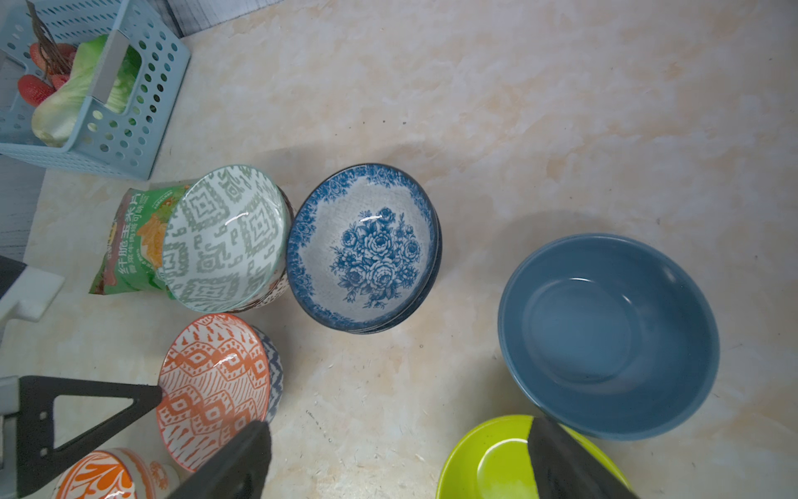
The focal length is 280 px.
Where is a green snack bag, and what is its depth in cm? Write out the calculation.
Location: (130, 242)
Opposite edges: (132, 291), (148, 190)
Size in pixels = √((148 − 132)² + (291 − 190)²) = 102 px
True size ≈ 10.7 cm
Depth = focal length × true size / size in pixels = 280 × 10.7 / 102 = 29.4 cm
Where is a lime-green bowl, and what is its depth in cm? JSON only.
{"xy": [496, 463], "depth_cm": 19.9}
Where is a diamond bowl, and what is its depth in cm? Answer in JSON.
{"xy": [214, 389], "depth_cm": 24.4}
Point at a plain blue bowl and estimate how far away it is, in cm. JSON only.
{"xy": [608, 335], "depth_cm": 19.9}
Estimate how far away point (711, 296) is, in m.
0.193
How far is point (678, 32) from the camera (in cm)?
23.0
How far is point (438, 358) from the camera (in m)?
0.233
